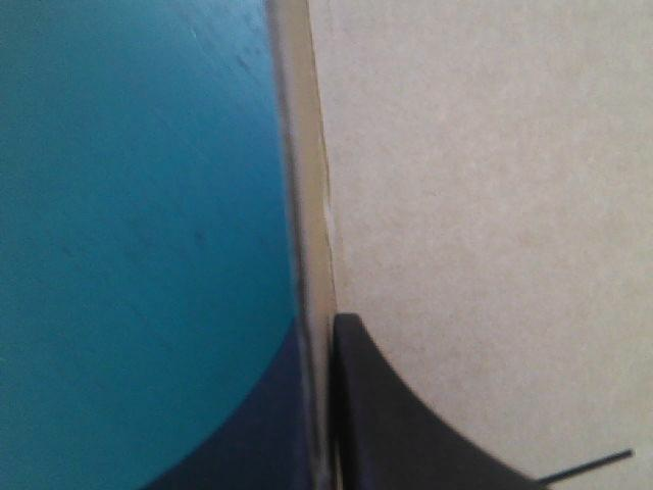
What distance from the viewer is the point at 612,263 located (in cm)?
22.0

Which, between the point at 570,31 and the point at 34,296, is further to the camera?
the point at 34,296

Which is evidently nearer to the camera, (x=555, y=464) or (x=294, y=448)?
(x=294, y=448)

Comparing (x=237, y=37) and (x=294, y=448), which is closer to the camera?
(x=294, y=448)

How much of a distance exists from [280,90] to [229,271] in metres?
0.096

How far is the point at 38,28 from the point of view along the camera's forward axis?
268 mm

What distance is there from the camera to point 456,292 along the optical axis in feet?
0.779

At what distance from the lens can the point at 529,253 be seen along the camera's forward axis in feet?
0.745

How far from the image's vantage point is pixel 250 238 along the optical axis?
0.846 feet

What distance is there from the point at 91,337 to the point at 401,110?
0.692 ft

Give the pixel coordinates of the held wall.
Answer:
[314,204]

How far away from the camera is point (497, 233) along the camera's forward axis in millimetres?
229

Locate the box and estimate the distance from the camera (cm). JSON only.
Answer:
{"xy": [489, 204], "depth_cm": 22.9}

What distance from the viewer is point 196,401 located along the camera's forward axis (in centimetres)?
27.7

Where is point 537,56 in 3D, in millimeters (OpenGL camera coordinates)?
(91, 70, -217)

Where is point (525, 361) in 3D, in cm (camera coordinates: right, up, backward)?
(9.4, -6.5, -23.4)

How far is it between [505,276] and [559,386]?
0.056 metres

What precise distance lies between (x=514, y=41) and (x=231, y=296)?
181 mm

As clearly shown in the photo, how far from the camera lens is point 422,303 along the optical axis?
24.1 cm
